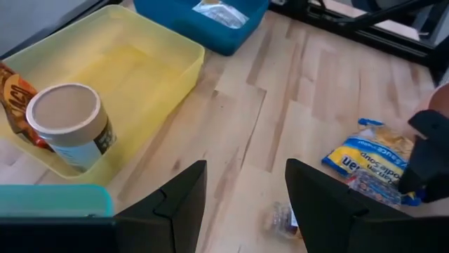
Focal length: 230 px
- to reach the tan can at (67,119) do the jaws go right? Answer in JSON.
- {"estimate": false}
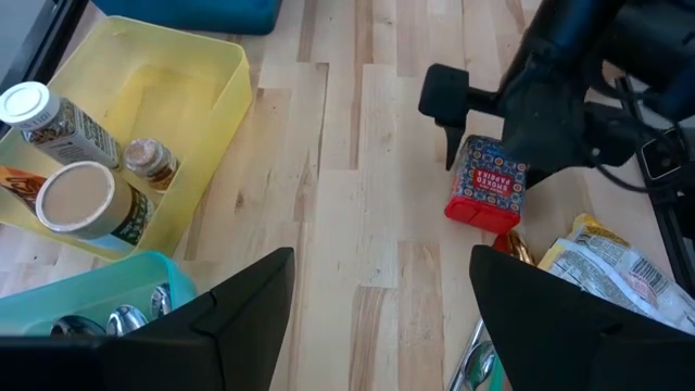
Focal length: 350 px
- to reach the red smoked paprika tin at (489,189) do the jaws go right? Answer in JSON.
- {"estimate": true}
